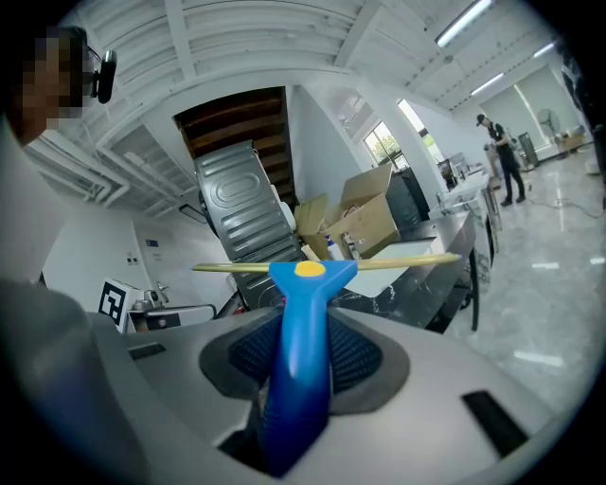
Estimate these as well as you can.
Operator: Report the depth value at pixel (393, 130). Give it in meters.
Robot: 1.31 meters
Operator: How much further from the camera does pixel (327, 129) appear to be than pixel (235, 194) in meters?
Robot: 0.33 meters
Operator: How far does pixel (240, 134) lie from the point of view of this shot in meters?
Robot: 1.39 meters
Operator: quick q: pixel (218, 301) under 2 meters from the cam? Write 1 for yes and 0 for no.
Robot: 0
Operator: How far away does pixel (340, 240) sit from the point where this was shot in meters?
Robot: 0.78 meters
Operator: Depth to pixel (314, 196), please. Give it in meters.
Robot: 2.15 meters
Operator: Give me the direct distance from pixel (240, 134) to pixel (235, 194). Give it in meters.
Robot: 1.09 meters
